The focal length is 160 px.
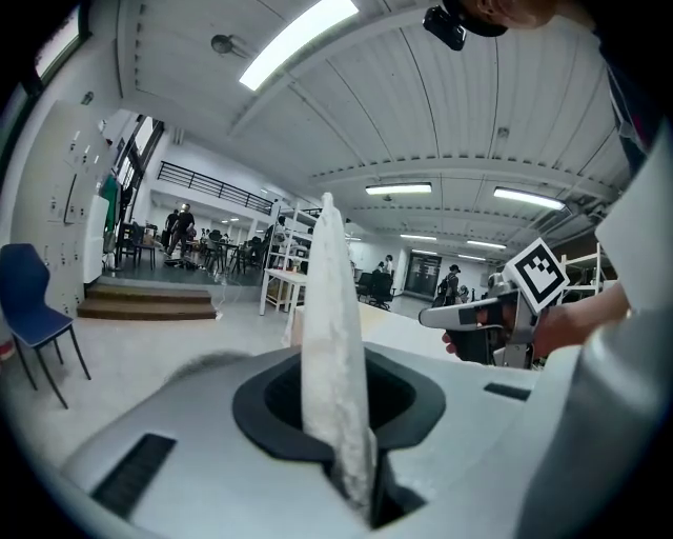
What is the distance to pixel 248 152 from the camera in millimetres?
2126

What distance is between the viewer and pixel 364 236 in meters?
5.134

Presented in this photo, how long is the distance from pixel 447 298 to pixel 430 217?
2091mm

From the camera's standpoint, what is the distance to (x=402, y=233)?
4745 millimetres

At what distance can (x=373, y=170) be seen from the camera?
2.401m

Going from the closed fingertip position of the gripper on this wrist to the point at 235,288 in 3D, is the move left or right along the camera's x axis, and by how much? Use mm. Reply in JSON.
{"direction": "left", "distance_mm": 1751}

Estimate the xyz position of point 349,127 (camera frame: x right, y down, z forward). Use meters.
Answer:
(0.197, -1.822, 1.691)

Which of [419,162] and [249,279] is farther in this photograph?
[249,279]

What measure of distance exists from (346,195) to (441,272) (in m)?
4.107

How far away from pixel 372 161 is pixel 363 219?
7.914 feet

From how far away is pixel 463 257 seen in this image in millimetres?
4528

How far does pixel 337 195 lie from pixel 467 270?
4.942 metres

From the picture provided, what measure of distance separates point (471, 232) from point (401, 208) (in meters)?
2.424

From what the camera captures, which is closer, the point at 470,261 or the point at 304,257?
the point at 304,257

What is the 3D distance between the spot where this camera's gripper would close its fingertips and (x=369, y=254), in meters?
5.122

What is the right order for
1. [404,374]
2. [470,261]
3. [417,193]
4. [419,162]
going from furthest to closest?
[470,261] > [417,193] > [419,162] > [404,374]

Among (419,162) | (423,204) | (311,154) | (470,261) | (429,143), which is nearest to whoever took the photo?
(429,143)

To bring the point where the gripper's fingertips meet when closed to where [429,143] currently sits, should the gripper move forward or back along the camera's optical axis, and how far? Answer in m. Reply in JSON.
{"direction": "forward", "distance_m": 1.496}

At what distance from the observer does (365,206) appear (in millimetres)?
4284

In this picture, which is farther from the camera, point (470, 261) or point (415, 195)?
point (470, 261)

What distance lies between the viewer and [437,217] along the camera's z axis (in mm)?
3475

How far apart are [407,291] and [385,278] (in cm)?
173.4

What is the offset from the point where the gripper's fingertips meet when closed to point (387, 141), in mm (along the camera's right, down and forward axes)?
(720, -1778, 1690)

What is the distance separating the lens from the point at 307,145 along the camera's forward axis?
218.6 cm

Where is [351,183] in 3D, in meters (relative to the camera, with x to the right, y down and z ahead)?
(0.365, -1.772, 3.159)

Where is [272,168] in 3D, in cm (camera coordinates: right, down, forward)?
(-114.7, -181.8, 257.9)

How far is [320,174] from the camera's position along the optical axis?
9.972 feet
